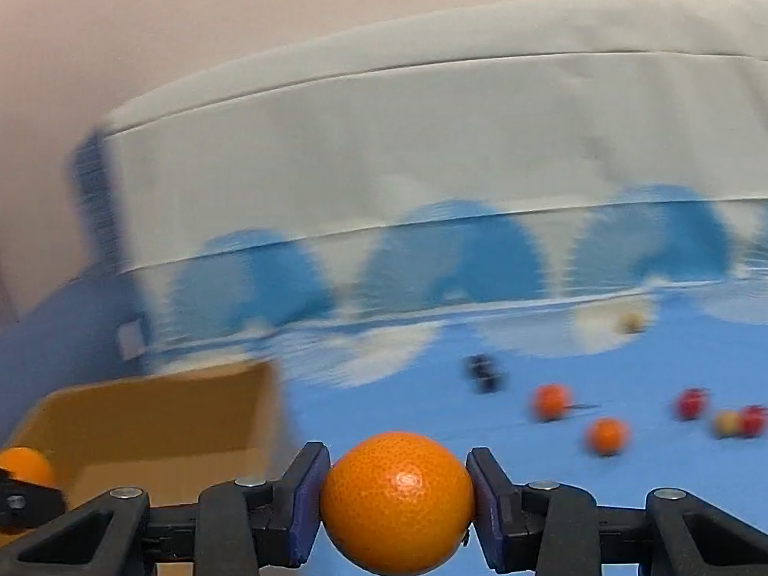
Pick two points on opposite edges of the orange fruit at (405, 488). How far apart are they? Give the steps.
Physical size ≈ 3.2 cm
Edges: (359, 566), (434, 441)
Size in pixels = sqrt((434 - 359)^2 + (566 - 441)^2) = 146 px
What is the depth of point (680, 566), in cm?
6.7
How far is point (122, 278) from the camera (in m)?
0.83
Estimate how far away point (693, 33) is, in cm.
67.8
